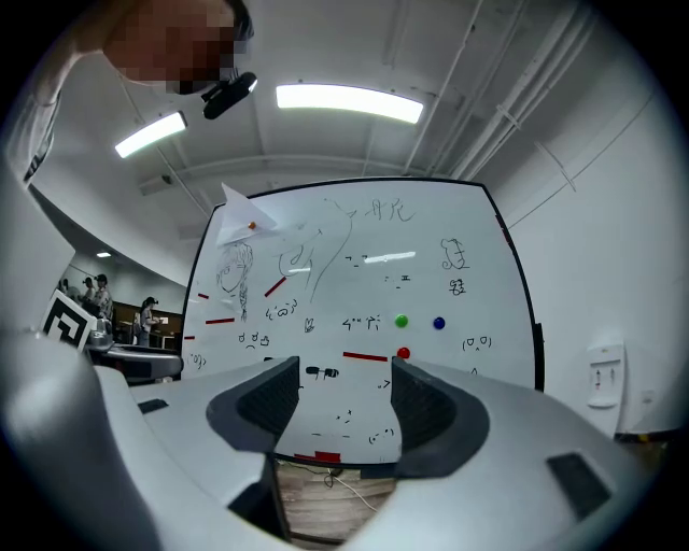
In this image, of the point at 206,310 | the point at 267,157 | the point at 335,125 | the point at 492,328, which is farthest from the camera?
the point at 267,157

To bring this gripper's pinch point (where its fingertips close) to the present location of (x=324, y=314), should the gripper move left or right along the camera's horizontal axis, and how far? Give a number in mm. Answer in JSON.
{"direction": "left", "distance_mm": 42}

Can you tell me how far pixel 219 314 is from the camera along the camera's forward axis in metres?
0.433

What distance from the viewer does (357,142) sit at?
1751 mm

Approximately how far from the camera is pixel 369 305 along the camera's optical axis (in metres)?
0.397

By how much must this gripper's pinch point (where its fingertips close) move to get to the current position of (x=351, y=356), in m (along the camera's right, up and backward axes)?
(0.024, -0.137, -0.254)

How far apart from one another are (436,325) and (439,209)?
37.2 centimetres

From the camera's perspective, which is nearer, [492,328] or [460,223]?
[492,328]

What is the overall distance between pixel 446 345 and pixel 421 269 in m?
0.205

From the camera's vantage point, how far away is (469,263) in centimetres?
40.0

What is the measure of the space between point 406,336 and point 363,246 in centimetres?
26.2

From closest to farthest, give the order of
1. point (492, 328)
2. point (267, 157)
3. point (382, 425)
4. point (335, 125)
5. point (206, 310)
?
point (382, 425)
point (492, 328)
point (206, 310)
point (335, 125)
point (267, 157)

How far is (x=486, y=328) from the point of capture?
13.18 inches

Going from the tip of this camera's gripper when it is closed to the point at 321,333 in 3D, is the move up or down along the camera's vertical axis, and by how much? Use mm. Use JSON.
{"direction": "down", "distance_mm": 87}

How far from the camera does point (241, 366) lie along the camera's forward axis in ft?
1.227

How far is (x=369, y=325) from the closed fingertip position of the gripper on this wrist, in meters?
0.290

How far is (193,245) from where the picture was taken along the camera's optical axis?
3.082m

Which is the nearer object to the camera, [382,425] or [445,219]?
[382,425]

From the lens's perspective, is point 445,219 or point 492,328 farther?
point 445,219

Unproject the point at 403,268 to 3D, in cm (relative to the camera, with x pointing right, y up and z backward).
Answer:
(15.7, 2.1, -41.9)

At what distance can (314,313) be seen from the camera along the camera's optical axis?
40.6cm

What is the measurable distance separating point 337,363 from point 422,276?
12.11 inches

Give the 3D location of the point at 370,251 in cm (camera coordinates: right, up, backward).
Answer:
(7.4, 7.0, -44.6)

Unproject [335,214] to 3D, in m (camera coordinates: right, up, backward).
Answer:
(-0.028, 0.199, -0.505)

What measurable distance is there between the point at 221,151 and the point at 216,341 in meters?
2.735

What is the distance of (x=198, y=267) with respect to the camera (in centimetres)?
50.4

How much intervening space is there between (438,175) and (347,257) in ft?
7.512
